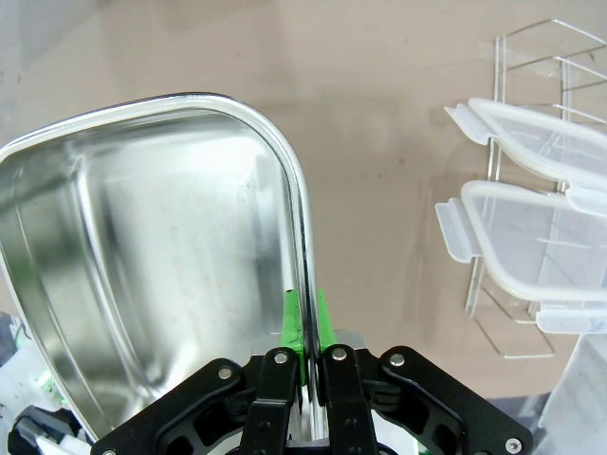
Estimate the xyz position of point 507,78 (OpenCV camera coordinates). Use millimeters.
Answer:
(209, -160, 284)

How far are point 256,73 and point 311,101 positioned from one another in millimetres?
63

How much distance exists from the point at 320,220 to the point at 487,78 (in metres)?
0.228

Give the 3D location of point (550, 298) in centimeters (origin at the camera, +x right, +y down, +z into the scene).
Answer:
(16.2, 4.1, 18.3)

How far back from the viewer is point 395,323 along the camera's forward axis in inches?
14.71

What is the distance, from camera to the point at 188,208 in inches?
8.14

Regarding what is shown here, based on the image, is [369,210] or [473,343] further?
[473,343]

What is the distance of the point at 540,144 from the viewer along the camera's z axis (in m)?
0.295

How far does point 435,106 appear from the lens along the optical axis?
0.304 m

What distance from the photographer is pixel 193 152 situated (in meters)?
0.193

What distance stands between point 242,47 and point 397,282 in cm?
29.2

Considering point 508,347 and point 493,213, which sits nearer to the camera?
point 493,213

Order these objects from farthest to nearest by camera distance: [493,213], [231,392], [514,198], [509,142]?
[493,213] → [514,198] → [509,142] → [231,392]

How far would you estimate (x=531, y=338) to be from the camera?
0.360 metres

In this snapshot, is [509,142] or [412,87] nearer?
[509,142]

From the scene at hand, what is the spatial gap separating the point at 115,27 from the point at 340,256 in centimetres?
37.5

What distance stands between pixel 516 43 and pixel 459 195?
0.180 metres

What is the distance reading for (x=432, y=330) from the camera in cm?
37.0

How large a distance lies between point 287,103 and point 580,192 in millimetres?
264

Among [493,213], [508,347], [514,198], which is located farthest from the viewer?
[508,347]

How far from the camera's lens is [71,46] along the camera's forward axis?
32.1 cm

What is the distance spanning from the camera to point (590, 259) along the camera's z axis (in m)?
0.317

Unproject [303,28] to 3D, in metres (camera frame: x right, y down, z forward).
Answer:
(0.000, -0.202, 0.297)
